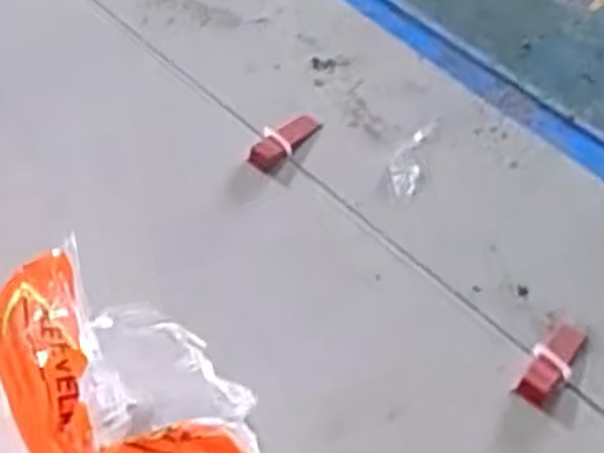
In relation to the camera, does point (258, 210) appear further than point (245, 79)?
No

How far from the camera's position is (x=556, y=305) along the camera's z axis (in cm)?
69.8

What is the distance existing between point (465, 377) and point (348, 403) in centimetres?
8.0

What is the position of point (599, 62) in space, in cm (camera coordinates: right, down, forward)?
(27.2, -15.0, 86.3)

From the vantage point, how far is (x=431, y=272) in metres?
0.708

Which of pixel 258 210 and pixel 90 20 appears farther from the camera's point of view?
pixel 90 20

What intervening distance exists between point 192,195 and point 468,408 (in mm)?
258

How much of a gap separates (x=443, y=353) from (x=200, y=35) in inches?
14.89

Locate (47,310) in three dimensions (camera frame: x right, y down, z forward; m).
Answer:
(-0.142, 0.046, 0.533)

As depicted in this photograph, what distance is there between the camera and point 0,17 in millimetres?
833

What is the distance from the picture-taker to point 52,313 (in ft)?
1.748

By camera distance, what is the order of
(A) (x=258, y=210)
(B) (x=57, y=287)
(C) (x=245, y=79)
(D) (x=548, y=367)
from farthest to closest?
(C) (x=245, y=79) > (A) (x=258, y=210) > (D) (x=548, y=367) > (B) (x=57, y=287)

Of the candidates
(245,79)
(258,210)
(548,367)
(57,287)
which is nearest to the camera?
(57,287)

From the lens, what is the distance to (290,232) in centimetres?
71.8

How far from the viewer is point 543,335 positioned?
26.66 inches

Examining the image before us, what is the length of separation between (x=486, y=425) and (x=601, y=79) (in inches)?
14.94

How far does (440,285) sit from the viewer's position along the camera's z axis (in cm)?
69.9

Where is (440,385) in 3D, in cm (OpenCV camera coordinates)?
(9.0, 10.3, 63.4)

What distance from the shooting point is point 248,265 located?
697mm

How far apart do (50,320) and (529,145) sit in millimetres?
440

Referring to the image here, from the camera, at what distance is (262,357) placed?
2.144 feet

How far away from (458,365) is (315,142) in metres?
0.226

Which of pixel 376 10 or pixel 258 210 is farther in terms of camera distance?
pixel 376 10
